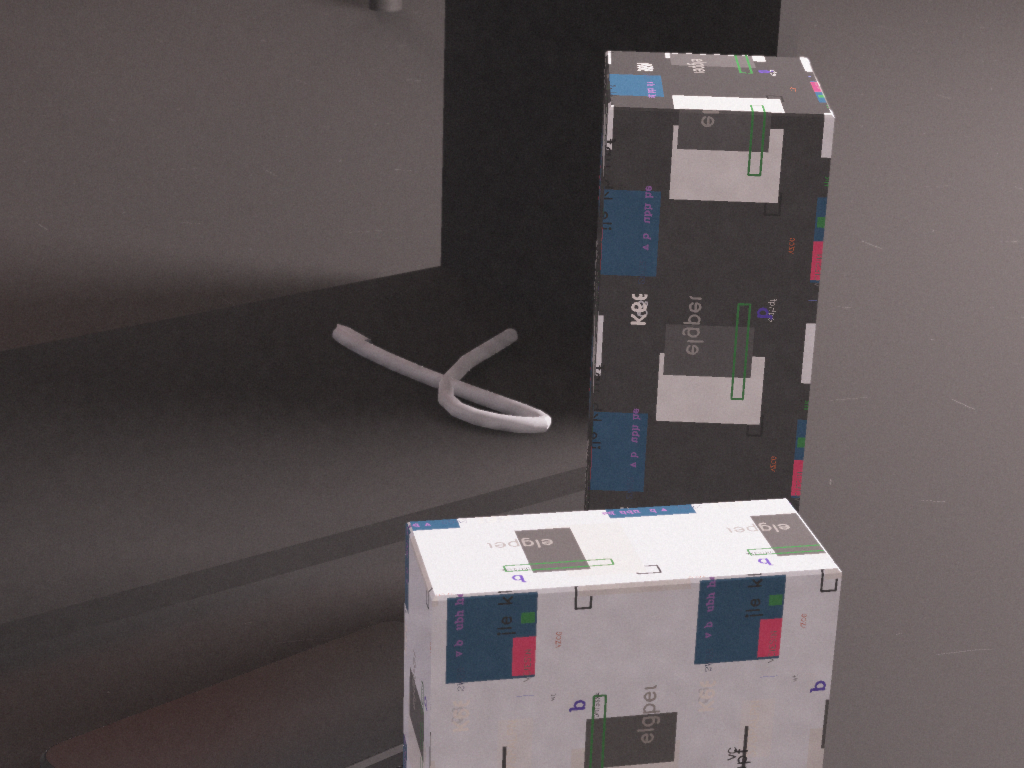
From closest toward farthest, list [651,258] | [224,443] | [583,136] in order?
[651,258] → [224,443] → [583,136]

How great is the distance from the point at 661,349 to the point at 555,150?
32.2 centimetres

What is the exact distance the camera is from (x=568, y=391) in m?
0.906

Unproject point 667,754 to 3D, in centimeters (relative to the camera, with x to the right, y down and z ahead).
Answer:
(3.3, 8.0, 43.8)

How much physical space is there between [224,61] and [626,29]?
67.7 centimetres

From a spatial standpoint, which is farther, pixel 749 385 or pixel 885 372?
pixel 885 372

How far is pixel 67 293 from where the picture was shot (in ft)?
3.402

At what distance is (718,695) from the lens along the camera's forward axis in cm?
43.4

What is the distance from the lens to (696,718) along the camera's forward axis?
1.429 feet

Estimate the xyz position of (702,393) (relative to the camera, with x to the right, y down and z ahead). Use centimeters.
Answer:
(6.1, 0.3, 65.7)

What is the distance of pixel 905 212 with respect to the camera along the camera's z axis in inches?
47.61

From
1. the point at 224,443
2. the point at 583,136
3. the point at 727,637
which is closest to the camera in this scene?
the point at 727,637

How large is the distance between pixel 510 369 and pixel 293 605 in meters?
0.224

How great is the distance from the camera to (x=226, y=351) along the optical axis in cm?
93.9

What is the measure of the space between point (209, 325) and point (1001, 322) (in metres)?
0.399

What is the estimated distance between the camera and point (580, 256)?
3.140ft

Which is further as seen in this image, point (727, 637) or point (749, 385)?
point (749, 385)

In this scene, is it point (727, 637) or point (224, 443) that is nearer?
point (727, 637)

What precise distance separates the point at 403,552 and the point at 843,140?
2.208 ft

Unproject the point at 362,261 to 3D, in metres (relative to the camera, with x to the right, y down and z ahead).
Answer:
(-0.080, -0.066, 1.097)

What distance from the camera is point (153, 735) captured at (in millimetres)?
640

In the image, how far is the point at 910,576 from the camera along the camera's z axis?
77.3cm

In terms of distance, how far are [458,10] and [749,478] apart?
1.345ft
